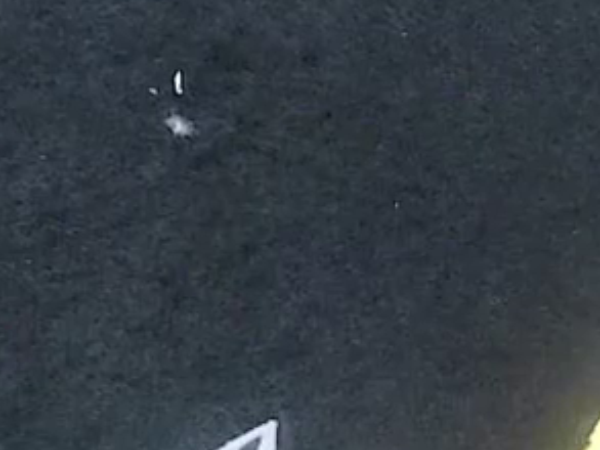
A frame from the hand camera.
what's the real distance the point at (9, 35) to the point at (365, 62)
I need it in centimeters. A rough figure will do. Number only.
9
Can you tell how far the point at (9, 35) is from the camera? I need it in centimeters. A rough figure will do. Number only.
24
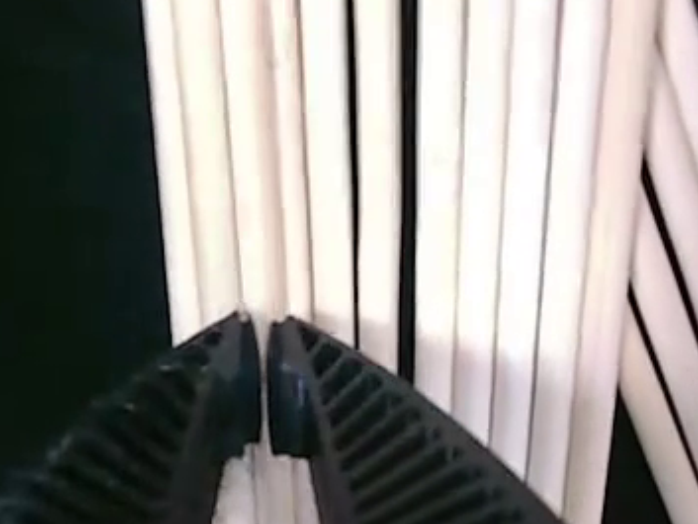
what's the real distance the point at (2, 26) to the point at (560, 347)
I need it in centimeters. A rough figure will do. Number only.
9
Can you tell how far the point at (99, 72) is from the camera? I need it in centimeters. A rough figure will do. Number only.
12
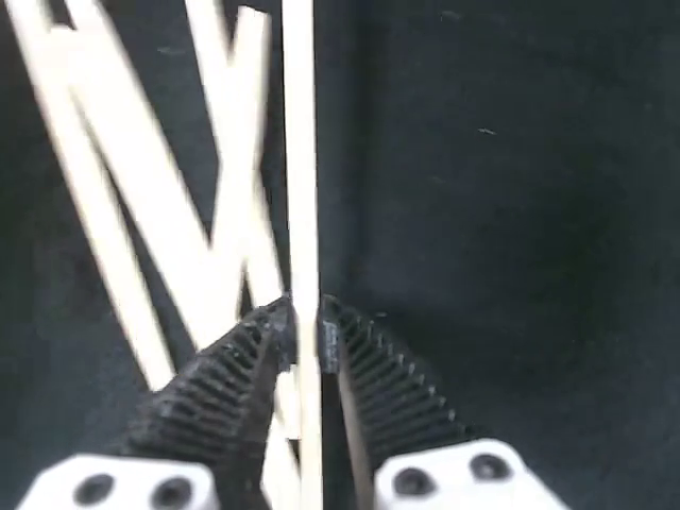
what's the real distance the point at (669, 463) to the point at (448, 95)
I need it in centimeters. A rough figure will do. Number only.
14
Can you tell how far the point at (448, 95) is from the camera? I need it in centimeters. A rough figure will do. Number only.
13
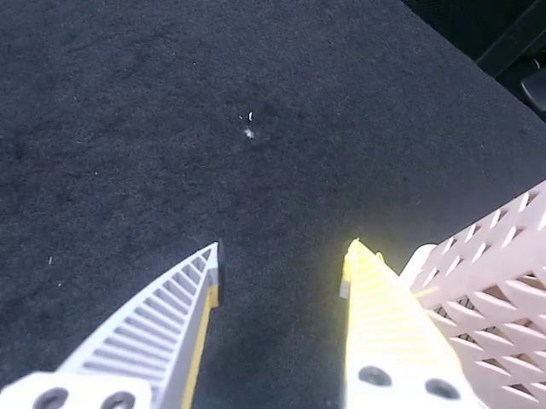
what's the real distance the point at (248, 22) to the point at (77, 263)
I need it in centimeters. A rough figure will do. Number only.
21
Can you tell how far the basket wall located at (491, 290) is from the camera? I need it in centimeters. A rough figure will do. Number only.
15
